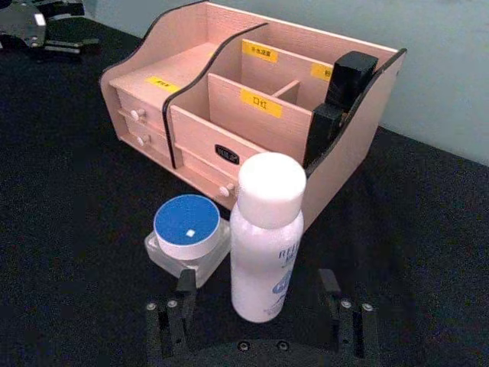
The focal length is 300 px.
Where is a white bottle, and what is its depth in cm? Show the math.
Position in the image: (263, 253)
Edges: (230, 235), (301, 239)
Size in pixels = √((301 - 230)² + (239 - 235)²) = 71 px
True size ≈ 4.0 cm
Depth = focal length × true size / size in pixels = 300 × 4.0 / 71 = 16.9 cm
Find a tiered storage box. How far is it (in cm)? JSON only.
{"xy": [221, 115], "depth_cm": 34.7}
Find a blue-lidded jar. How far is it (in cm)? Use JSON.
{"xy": [188, 229], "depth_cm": 23.7}
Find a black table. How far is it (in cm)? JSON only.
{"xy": [69, 229], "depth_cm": 30.2}
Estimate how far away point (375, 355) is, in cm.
11.1
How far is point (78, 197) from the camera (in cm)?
33.3
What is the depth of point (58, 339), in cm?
23.0
